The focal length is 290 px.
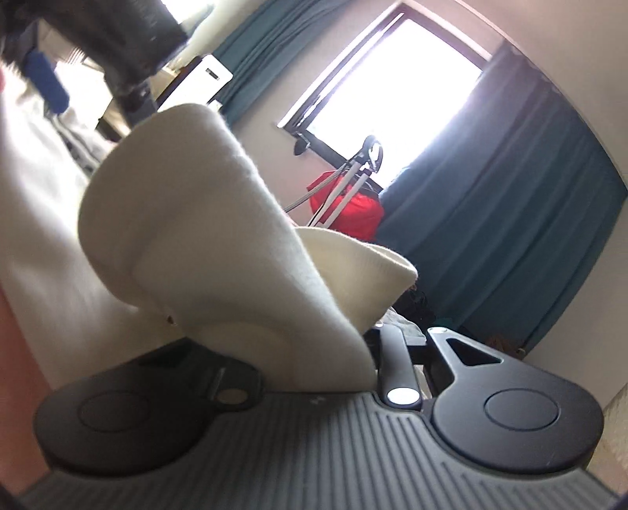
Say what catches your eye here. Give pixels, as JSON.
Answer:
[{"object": "cream trouser cuff", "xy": [203, 243]}]

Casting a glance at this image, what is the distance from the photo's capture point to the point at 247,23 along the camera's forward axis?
5.316 ft

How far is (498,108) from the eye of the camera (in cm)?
147.7

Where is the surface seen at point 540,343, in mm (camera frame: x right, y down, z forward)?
(1591, 714, 1587)

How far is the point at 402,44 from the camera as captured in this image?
1719mm

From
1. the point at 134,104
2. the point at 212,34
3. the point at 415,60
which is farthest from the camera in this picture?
the point at 415,60

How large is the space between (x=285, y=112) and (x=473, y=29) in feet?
5.124

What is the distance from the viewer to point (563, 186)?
57.04 inches

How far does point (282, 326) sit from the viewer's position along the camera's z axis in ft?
0.212

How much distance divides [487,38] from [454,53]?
0.306m

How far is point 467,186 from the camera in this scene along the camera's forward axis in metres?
1.575

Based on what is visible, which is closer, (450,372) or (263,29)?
(450,372)

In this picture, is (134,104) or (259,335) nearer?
(259,335)

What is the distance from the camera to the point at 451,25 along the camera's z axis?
151.9 cm

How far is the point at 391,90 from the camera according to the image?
1778mm

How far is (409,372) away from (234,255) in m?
0.051

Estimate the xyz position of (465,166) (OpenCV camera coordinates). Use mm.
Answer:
(871, -471, 1564)

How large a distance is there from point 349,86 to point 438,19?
929 millimetres
